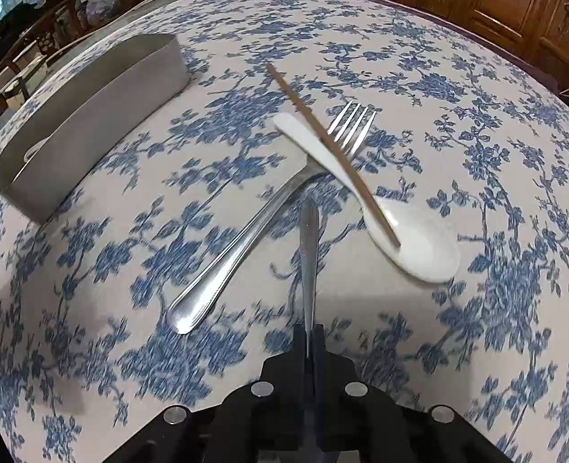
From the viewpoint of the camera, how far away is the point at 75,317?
0.136m

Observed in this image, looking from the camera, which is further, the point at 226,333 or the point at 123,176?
the point at 123,176

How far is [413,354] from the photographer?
0.115 metres

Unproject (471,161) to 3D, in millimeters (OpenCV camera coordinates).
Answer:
(139, -58, 172)

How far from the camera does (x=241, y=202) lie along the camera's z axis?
163mm

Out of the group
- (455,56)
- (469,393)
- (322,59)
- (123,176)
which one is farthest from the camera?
(455,56)

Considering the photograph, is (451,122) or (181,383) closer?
(181,383)

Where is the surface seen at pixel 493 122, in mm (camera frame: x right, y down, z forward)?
(197, -115, 198)

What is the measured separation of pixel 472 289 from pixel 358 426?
4.34 inches

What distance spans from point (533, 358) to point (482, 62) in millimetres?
395

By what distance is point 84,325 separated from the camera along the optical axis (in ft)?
0.437

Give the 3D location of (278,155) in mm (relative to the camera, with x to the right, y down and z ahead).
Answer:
(-4, -50, 179)

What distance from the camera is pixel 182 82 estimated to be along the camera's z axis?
0.751 ft

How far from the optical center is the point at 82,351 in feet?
0.411

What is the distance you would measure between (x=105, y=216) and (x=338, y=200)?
0.523 ft

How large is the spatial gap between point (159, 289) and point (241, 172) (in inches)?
3.42

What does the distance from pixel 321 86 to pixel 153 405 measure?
10.17 inches

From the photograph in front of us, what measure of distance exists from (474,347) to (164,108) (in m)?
0.296

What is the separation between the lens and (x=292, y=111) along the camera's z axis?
20.2 cm

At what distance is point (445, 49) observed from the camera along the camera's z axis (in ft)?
0.914

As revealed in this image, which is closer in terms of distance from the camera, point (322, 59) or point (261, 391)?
point (261, 391)

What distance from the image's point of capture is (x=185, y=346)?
0.412 ft

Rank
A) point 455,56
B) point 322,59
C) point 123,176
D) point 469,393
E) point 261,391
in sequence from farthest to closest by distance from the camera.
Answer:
1. point 455,56
2. point 322,59
3. point 123,176
4. point 469,393
5. point 261,391
